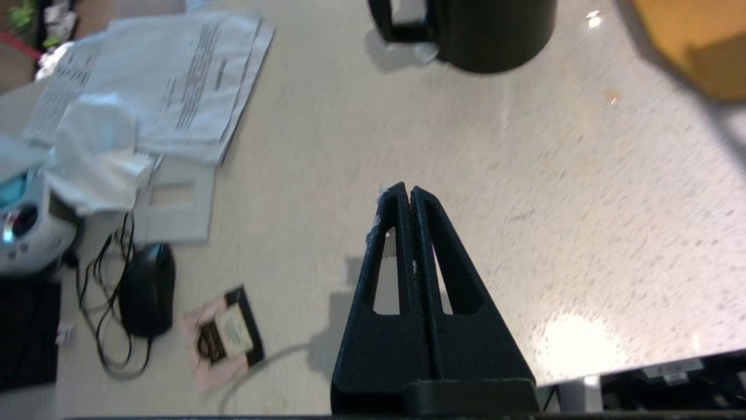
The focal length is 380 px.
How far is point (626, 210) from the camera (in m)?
0.350
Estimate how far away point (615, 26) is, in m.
0.392
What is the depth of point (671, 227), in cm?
33.6
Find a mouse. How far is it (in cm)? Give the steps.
Position in the image: (148, 289)
Opposite edges: (142, 337), (149, 244)
Apparent size = sqrt((149 - 142)**2 + (337 - 244)**2) = 93 px
True size ~ 11.7 cm
Depth = focal length * true size / apparent size = 380 * 11.7 / 93 = 47.8 cm
